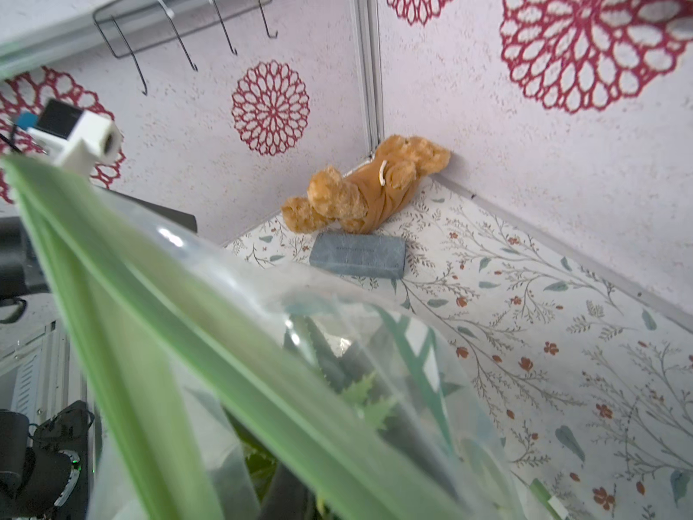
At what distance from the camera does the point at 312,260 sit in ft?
1.663

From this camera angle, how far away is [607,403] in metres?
0.351

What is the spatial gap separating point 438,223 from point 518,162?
0.157m

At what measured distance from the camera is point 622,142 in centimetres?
38.0

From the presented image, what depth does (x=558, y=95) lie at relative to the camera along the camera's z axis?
40.9 cm

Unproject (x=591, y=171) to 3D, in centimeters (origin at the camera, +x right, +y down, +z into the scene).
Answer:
(34.6, -11.7, 42.5)

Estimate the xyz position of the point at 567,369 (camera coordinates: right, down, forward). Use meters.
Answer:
(0.275, 0.127, 0.379)

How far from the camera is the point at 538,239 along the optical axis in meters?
0.503

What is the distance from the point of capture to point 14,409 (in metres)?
0.453

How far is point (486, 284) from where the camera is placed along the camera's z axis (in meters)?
0.466

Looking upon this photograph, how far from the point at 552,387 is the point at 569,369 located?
3.4 centimetres

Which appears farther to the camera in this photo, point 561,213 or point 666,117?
point 561,213

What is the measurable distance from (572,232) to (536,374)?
0.246 metres

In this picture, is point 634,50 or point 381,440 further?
point 634,50

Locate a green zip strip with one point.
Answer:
[191, 324]

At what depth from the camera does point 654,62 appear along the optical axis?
322 mm

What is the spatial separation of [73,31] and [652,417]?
828 mm
